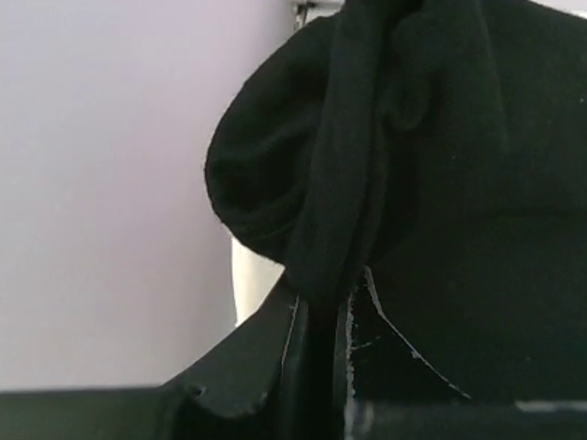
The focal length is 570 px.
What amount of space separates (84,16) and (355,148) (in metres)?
0.25

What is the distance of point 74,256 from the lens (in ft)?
1.08

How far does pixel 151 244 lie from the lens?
382mm

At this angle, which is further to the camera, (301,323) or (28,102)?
(28,102)

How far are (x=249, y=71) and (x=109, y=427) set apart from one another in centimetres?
43.5

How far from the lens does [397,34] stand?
0.12m

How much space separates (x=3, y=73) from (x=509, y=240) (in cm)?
23.9

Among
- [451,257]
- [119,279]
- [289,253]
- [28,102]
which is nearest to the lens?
[289,253]

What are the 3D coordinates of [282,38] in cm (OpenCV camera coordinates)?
(-0.9, -15.7, 48.4)

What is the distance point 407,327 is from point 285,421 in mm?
108

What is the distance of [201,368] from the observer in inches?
3.32

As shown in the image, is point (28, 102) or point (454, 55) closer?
point (454, 55)

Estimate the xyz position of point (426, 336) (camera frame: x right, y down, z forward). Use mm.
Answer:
(39, 34, 165)

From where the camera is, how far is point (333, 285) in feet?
0.39

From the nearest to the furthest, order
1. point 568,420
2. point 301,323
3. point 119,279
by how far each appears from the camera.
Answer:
point 568,420 < point 301,323 < point 119,279

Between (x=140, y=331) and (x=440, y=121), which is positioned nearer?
(x=440, y=121)

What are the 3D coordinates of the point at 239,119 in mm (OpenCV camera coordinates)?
(-13, -23, 133)

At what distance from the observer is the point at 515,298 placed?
0.534 feet

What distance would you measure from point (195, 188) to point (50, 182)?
0.12m

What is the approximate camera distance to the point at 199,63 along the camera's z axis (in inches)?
15.58

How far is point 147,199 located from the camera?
37.1 cm

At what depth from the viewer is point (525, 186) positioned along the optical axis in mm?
152

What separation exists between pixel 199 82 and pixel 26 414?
1.254 ft
